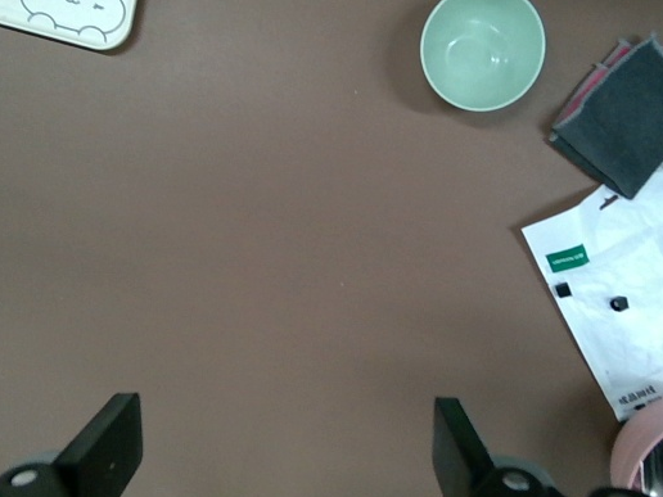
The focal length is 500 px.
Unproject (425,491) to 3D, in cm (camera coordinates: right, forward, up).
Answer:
(11.6, 62.2, -29.8)

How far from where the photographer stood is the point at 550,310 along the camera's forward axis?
578mm

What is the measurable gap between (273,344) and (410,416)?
186 mm

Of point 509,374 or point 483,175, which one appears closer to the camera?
point 483,175

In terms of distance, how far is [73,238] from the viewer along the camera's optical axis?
1.856 ft

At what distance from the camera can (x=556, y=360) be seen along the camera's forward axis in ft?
1.933

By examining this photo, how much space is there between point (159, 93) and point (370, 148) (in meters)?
0.240

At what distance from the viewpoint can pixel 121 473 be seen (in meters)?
0.137

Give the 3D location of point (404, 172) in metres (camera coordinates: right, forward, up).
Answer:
(0.081, 0.551, 0.085)

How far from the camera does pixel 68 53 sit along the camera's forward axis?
529 mm

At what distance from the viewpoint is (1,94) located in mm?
536

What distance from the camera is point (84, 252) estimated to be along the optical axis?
569 mm

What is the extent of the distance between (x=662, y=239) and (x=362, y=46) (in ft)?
1.300

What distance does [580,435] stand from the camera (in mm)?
606

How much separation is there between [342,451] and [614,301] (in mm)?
364

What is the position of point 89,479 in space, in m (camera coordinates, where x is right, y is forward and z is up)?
(-0.057, 0.118, -0.054)

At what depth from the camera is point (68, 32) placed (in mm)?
523

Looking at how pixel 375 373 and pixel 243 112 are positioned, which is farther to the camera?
pixel 375 373

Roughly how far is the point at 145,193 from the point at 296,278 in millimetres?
196

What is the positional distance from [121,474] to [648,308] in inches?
23.77

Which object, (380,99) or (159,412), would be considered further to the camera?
(159,412)
